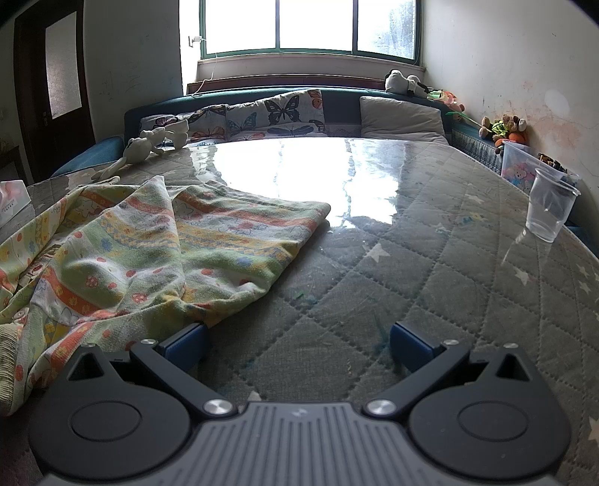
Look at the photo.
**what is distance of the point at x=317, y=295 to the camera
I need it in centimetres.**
18.2 centimetres

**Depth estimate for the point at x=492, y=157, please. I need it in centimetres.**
126.5 centimetres

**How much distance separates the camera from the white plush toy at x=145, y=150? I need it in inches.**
17.2 inches

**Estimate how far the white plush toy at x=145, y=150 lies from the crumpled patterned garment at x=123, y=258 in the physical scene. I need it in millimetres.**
341 millimetres

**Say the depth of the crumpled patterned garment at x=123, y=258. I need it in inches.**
7.9 inches

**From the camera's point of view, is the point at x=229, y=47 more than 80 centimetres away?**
Yes

